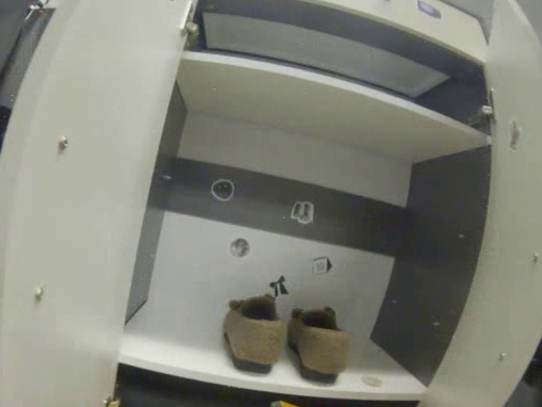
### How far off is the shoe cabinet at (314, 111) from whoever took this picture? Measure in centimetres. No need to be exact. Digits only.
57

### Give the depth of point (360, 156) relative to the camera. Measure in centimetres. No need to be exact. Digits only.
73

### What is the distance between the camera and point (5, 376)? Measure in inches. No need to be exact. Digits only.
5

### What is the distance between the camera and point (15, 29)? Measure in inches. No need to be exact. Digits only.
34

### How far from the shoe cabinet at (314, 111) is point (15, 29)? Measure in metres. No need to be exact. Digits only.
1.20

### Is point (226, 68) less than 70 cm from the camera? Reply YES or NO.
YES

